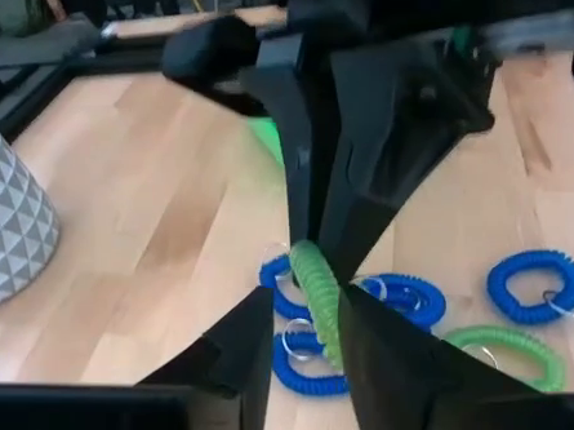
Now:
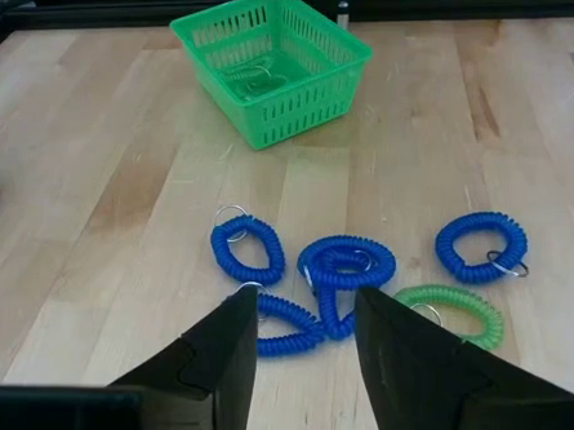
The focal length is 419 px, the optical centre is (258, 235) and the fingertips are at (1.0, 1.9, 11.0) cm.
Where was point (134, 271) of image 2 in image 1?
[186, 307]
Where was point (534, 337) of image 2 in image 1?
out of view
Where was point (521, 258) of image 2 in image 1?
out of view
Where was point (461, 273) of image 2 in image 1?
[515, 313]
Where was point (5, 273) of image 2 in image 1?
[67, 306]
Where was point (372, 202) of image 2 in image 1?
[419, 240]
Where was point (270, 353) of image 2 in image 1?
[319, 392]
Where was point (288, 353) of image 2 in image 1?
[337, 394]
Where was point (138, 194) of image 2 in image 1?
[189, 231]
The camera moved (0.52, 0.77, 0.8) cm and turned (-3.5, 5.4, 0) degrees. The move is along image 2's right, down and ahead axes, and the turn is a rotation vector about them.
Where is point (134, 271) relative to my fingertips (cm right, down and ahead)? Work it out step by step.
Same point in image 1: (186, 307)
Lens distortion: small
Without the rotation = (186, 307) rotated by (3.5, -5.4, 0) degrees = (145, 282)
Shift in x = 145 − 134 = 11 px
Pixels from centre = 145 − 258 = -113 px
Depth = (focal length × move right − pixels from centre × move ahead) / shift = (419 × 0.52 − (-113) × 0.8) / 11 = (217.88 − (-90.4)) / 11 = 308.28 / 11 = 28.0 cm
Right of the camera = (x − centre x) × depth / focal length = (134 − 258) × 28.0 / 419 = -8.3 cm
Down from the camera = (y − centre y) × depth / focal length = (271 − 235) × 28.0 / 419 = 2.4 cm
Offset = (right, down, depth) − fingertips = (-8.3, 2.4, 28.0) − (1.0, 1.9, 11.0) = (-9.3, 0.5, 17.0) cm
Between the fingers? no
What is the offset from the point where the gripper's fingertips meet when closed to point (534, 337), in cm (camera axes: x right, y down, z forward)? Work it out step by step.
Same point in image 1: out of view, so can't triangulate
Estimated depth ≈ 22.1 cm
Right of the camera ≈ 14.7 cm
Down from the camera ≈ 5.5 cm
Offset = (right, down, depth) − fingertips = (14.7, 5.5, 22.1) − (1.0, 1.9, 11.0) = (13.7, 3.6, 11.1) cm
Between the fingers? no
